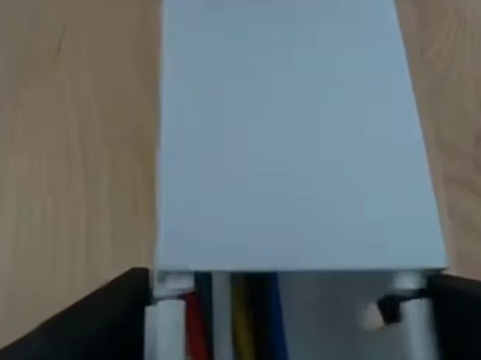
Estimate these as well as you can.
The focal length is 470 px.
### Move the end effector until it points at the flat white lid located at (290, 99) — how far in each direction, sideways and vertical (inches)?
0.1 inches right, 1.7 inches up

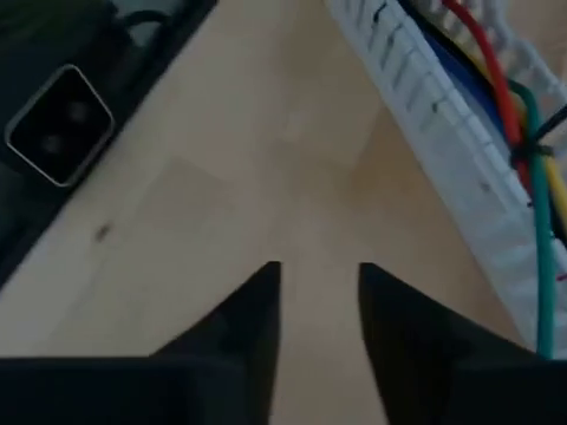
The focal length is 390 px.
### Move the end effector until it points at the small dark box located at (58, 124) — how far in each direction, sideways and vertical (inches)?
4.1 inches left, 1.3 inches up

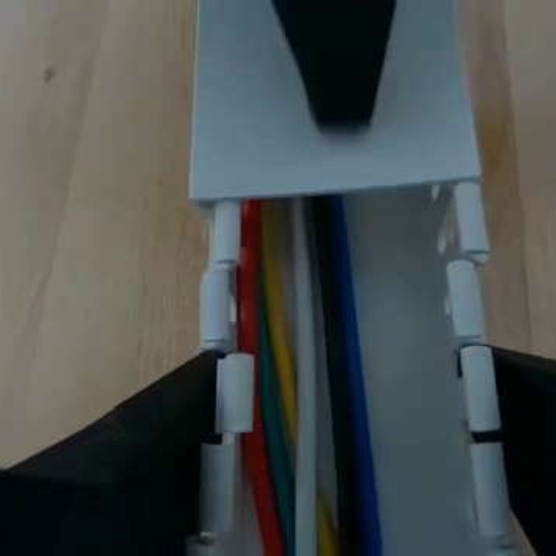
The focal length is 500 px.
### Move the end effector until it points at the flat pale cover located at (329, 147) — how far in each direction, sideways and vertical (inches)?
0.2 inches left, 1.9 inches up

